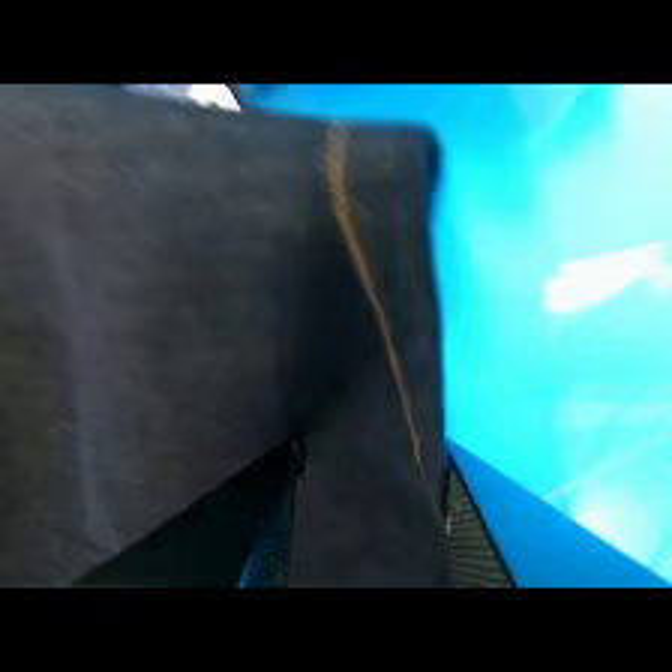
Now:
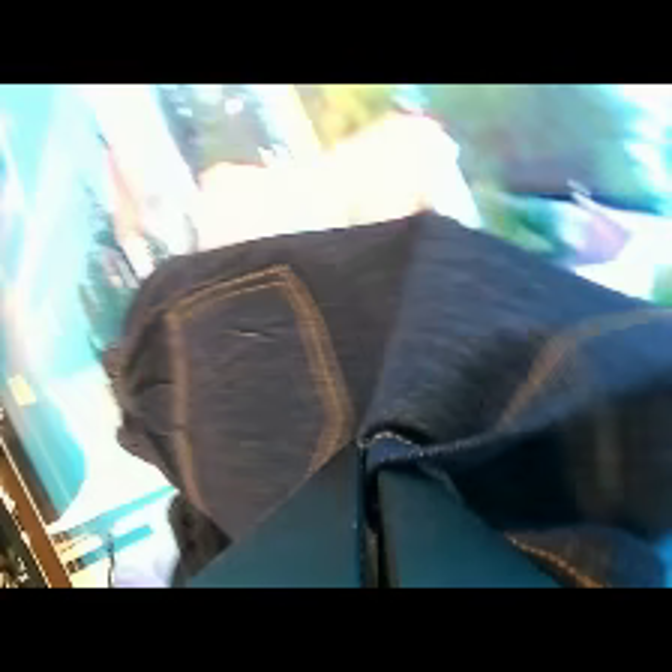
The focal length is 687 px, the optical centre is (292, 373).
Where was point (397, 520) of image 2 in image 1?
on the gripper
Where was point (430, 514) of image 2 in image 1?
on the gripper
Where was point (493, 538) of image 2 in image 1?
on the gripper
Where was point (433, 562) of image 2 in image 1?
on the gripper
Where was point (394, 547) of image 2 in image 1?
on the gripper
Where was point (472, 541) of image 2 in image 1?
on the gripper
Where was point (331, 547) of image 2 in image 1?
on the gripper
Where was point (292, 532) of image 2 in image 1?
on the gripper
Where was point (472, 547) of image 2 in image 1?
on the gripper
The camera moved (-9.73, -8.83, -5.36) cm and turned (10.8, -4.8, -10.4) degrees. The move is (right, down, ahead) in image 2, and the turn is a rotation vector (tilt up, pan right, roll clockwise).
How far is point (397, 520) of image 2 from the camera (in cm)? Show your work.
Match in image 1: it moves with the camera, so can't triangulate
Depth by eye ≈ 11.9 cm
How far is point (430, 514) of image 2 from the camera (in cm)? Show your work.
Match in image 1: it moves with the camera, so can't triangulate
Depth by eye ≈ 11.9 cm
